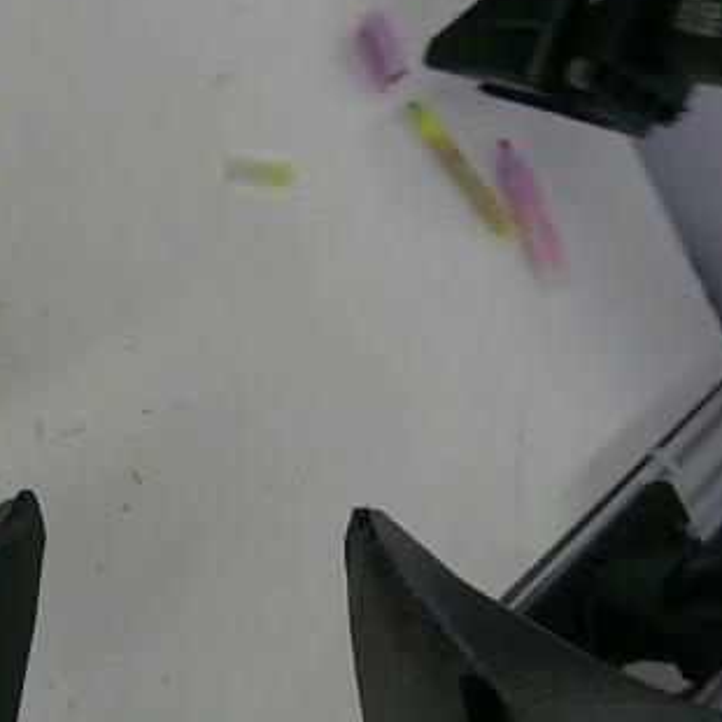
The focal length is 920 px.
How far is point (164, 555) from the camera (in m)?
0.443
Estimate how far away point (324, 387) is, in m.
0.501
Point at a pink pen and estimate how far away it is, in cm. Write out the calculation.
Pixel: (518, 178)
Endpoints: (503, 140), (556, 284)
Size in pixels = sqrt((556 - 503)^2 + (284 - 140)^2) = 153 px
Real size: about 10.0 cm
Depth = focal length * real size / size in pixels = 920 * 10.0 / 153 = 60.1 cm
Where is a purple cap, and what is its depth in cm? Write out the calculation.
Pixel: (383, 50)
Endpoints: (366, 19), (396, 79)
Size in pixels = sqrt((396 - 366)^2 + (79 - 19)^2) = 67 px
Real size: about 3.9 cm
Depth = focal length * real size / size in pixels = 920 * 3.9 / 67 = 53.6 cm
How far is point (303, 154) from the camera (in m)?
0.516
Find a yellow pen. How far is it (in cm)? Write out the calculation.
Pixel: (501, 222)
Endpoints: (410, 106), (512, 234)
Size in pixels = sqrt((512 - 410)^2 + (234 - 106)^2) = 164 px
Real size: about 10.4 cm
Depth = focal length * real size / size in pixels = 920 * 10.4 / 164 = 58.3 cm
